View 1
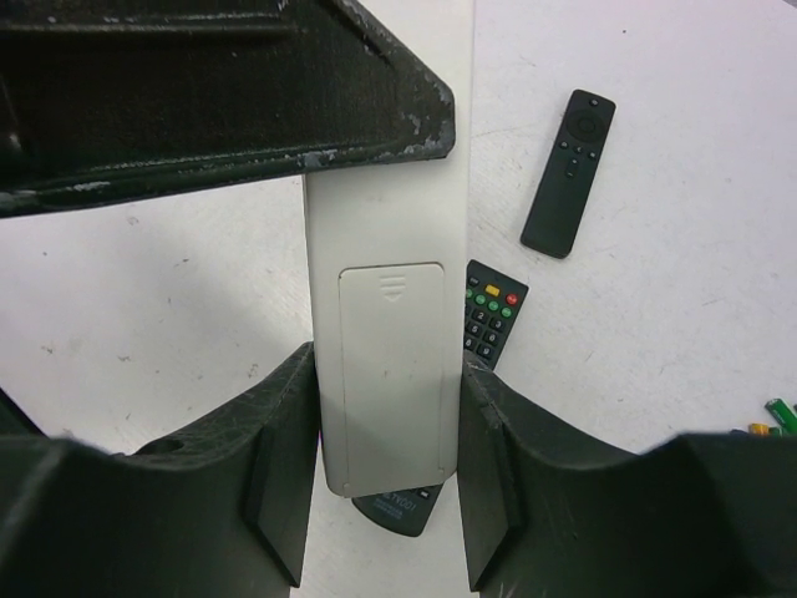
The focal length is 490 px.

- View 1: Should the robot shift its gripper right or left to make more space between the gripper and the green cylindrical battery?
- left
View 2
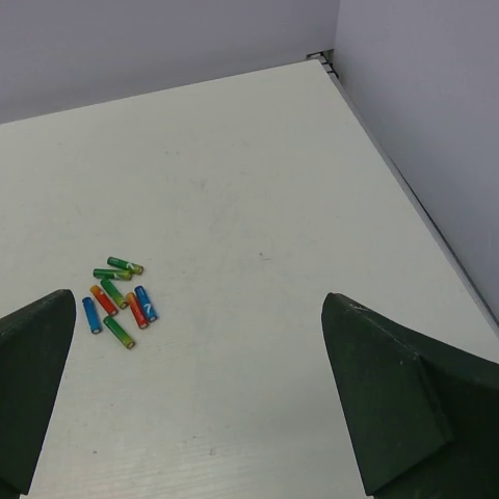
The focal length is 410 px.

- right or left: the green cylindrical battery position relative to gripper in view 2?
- left
